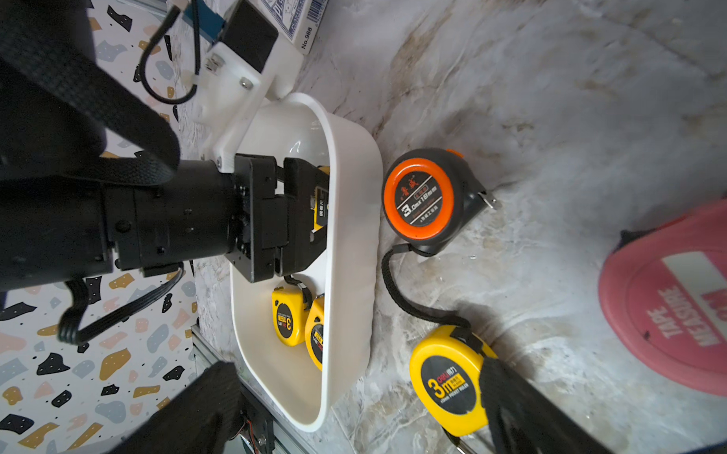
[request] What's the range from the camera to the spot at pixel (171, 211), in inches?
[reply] Roughly 5.2 inches from the viewpoint.
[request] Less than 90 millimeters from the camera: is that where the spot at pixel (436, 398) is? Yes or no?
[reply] No
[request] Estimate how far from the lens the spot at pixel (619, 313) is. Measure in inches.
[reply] Around 4.4 inches.
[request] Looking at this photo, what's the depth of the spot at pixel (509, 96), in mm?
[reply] 149 millimeters, roughly.
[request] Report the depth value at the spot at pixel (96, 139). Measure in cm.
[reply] Maybe 10.2 centimeters.
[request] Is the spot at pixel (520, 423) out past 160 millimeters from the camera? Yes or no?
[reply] No
